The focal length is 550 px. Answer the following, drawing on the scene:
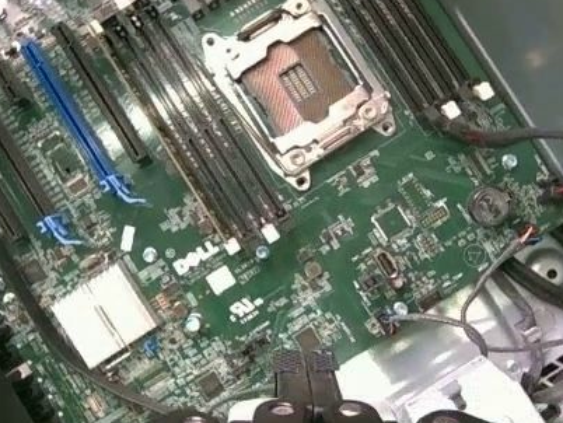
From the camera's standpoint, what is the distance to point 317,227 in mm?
306

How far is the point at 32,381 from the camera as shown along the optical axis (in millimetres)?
306

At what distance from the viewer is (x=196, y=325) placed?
11.77 inches

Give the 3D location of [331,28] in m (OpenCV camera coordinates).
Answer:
(0.028, -0.102, 0.305)

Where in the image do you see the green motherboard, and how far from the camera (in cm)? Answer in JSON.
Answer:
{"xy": [405, 207], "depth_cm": 30.5}

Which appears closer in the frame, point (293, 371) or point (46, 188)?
point (293, 371)

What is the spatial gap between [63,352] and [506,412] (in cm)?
22.5

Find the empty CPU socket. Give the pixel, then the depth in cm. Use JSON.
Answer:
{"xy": [293, 90], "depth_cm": 30.5}

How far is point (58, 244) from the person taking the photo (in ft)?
1.012

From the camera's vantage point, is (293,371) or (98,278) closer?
(293,371)

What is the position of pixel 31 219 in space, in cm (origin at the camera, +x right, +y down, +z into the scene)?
(-14.1, 0.4, 30.9)

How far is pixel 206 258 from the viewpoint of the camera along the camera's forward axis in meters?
0.306

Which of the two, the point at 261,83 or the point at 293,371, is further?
the point at 261,83

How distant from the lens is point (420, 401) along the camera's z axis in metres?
0.230

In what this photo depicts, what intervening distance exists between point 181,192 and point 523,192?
18.9 cm

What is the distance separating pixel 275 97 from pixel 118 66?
0.278 ft

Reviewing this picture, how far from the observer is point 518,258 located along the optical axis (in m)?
0.321

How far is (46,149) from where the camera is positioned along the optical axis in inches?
12.18

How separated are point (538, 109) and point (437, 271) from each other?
10.0cm
